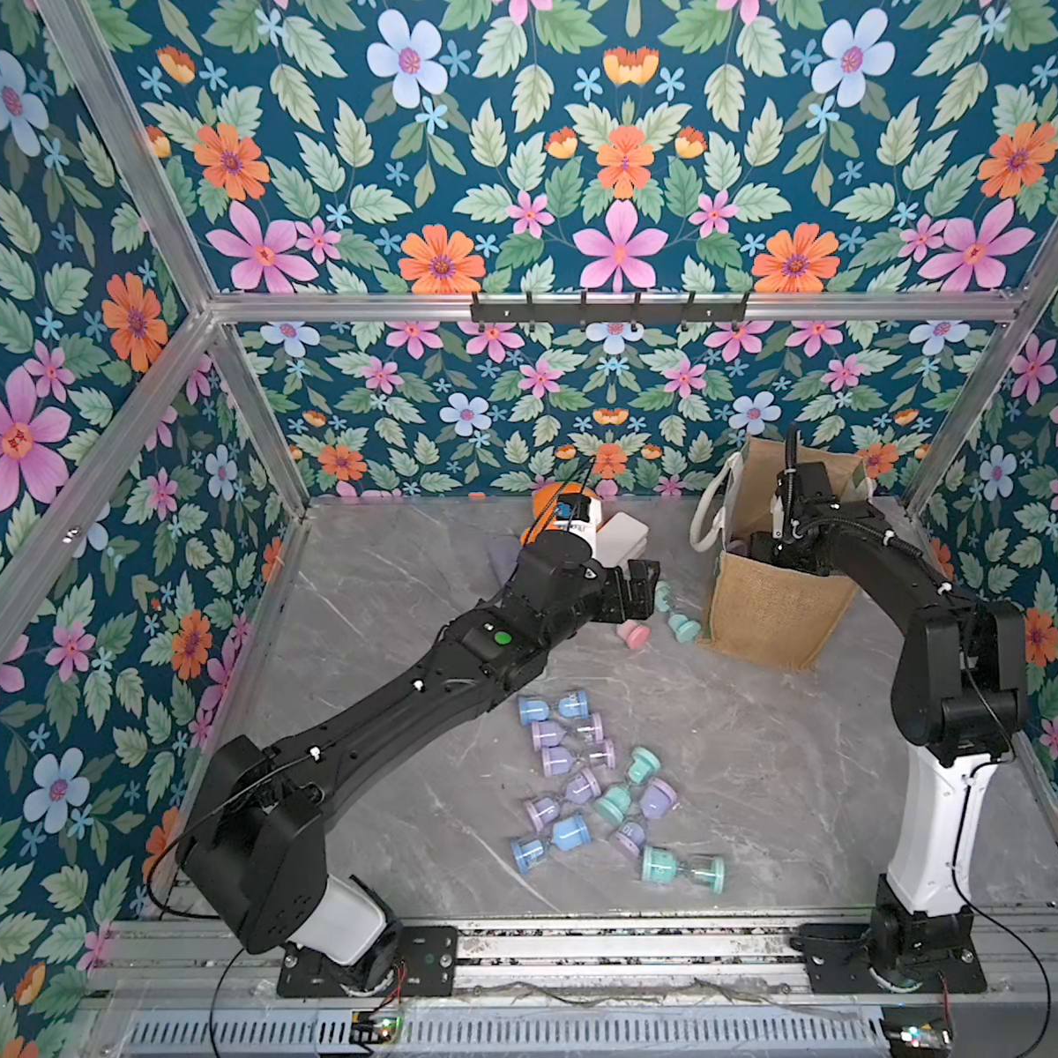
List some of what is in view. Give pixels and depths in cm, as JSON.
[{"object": "teal hourglass", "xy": [644, 763], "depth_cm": 88.3}, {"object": "purple hourglass", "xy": [542, 810], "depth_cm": 83.2}, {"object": "blue hourglass", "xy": [517, 845], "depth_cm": 80.7}]
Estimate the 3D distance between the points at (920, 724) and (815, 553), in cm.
24.3
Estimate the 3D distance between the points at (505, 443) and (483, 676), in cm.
69.3
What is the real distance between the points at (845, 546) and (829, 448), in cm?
53.9
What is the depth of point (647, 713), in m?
0.958
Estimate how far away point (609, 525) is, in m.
1.126
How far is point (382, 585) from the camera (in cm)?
110.8
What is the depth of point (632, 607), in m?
0.718
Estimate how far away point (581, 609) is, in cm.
67.4
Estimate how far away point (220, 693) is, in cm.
102.5
